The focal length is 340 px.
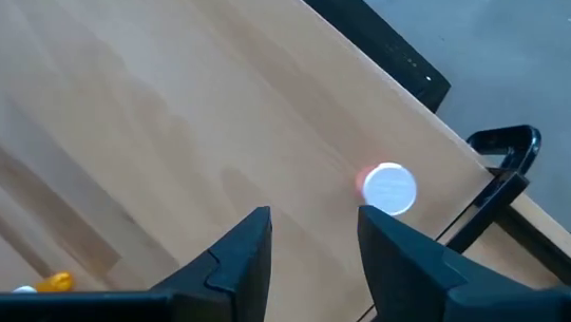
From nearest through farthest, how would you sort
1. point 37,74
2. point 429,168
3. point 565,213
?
point 429,168, point 37,74, point 565,213

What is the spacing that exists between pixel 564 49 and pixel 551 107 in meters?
0.202

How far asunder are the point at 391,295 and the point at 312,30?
0.202 m

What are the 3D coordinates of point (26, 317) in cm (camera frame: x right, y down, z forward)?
(-2.7, 1.6, 3.5)

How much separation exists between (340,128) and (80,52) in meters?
0.199

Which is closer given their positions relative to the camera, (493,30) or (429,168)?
(429,168)

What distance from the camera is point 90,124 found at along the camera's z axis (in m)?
0.252

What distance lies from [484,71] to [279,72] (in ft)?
3.832

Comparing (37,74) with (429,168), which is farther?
(37,74)

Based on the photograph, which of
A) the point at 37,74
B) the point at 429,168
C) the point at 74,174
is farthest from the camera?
the point at 74,174

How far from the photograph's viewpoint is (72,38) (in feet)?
0.827

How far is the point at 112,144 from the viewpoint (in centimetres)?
25.0

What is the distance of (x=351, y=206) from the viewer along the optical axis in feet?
0.783

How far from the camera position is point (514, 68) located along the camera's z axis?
1.152 meters

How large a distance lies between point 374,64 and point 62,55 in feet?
0.748

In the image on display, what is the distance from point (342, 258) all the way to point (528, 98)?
4.046 feet

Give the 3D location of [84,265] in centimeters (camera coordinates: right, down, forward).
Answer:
(-23.9, 12.5, 40.7)

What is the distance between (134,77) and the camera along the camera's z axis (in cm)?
24.9

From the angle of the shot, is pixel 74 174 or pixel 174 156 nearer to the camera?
pixel 174 156

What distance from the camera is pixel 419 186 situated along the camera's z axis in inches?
9.25

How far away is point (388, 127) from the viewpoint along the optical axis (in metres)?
0.237

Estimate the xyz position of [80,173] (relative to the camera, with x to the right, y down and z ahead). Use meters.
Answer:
(-0.244, 0.015, 0.407)

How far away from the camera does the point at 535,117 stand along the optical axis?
1.147 metres
